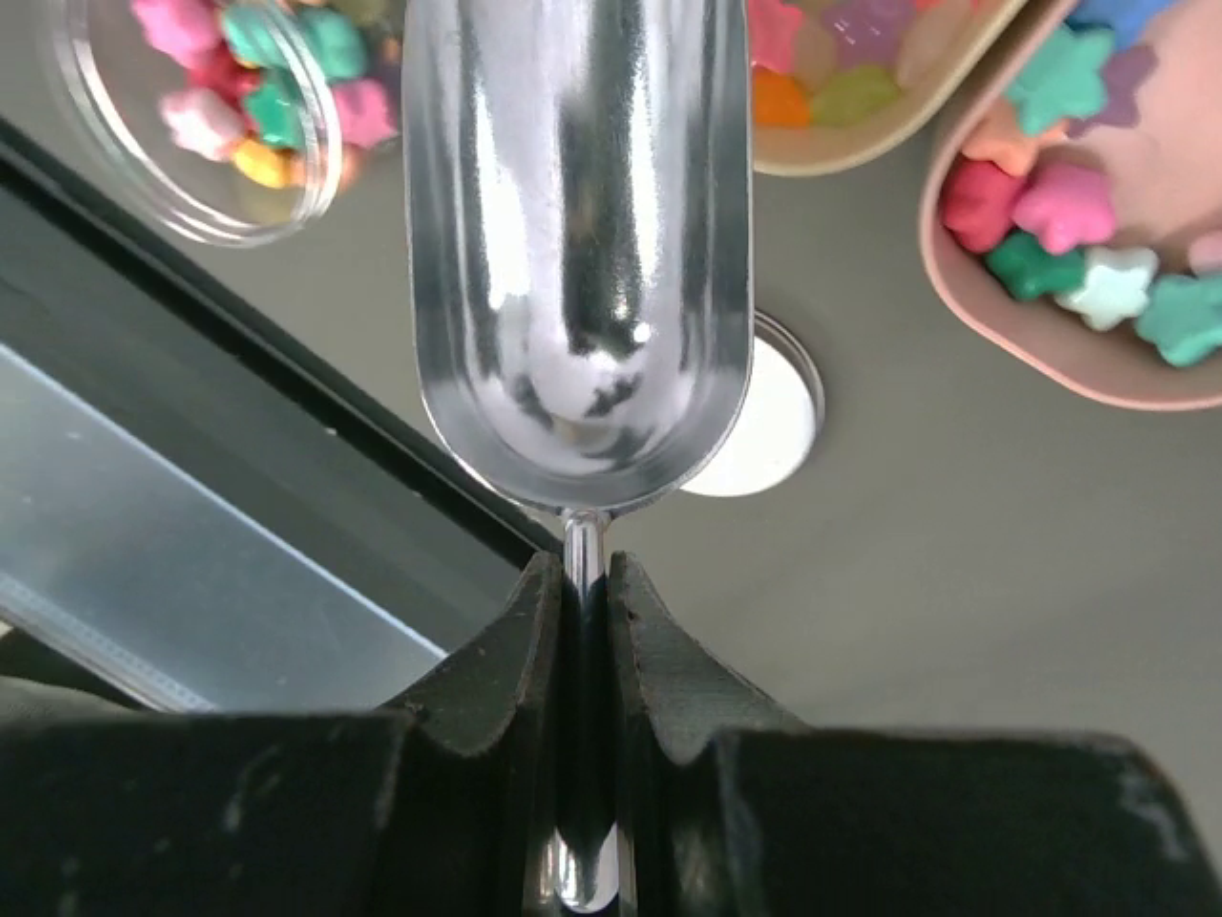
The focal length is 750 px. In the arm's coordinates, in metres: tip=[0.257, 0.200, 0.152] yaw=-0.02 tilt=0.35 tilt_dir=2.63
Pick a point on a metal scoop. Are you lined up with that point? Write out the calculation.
Metal scoop: at (579, 128)
Going straight down, the gripper lands at: (727, 266)
Error right in the picture ≈ -0.010 m
Error up in the picture ≈ 0.076 m
Picture right, in the arm's axes = (cos(yaw), sin(yaw)) = (cos(-0.02), sin(-0.02)) = (1.000, -0.020)
Picture up, in the arm's axes = (-sin(yaw), cos(yaw)) = (0.020, 1.000)
Move = error right × picture right + error up × picture up = -0.010 × (1.000, -0.020) + 0.076 × (0.020, 1.000) = (-0.008, 0.076) m
Target = tip + move = (0.257, 0.200) + (-0.008, 0.076) = (0.249, 0.276) m
Length of the move = √((-0.008)² + 0.076²) = 0.076 m
Lined up (within 0.02 m)? 0.076 ≥ 0.02, so no
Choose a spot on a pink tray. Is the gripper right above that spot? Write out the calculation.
Pink tray: at (1165, 163)
Going straight down, the gripper lands at: (727, 266)
Error right in the picture ≈ 0.107 m
Error up in the picture ≈ 0.052 m
Picture right, in the arm's axes = (cos(yaw), sin(yaw)) = (cos(-0.02), sin(-0.02)) = (1.000, -0.020)
Picture up, in the arm's axes = (-sin(yaw), cos(yaw)) = (0.020, 1.000)
Move = error right × picture right + error up × picture up = 0.107 × (1.000, -0.020) + 0.052 × (0.020, 1.000) = (0.108, 0.050) m
Target = tip + move = (0.257, 0.200) + (0.108, 0.050) = (0.365, 0.250) m
Length of the move = √(0.108² + 0.050²) = 0.119 m
Lined up (within 0.02 m)? 0.119 ≥ 0.02, so no
